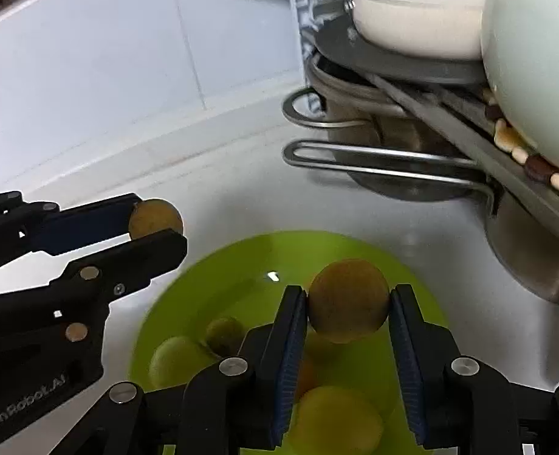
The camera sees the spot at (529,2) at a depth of 0.104 metres.
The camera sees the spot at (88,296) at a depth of 0.108 metres.
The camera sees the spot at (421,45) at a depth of 0.227 metres.
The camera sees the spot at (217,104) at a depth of 0.422 metres.
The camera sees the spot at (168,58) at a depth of 0.368 metres.
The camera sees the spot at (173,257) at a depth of 0.153 metres.
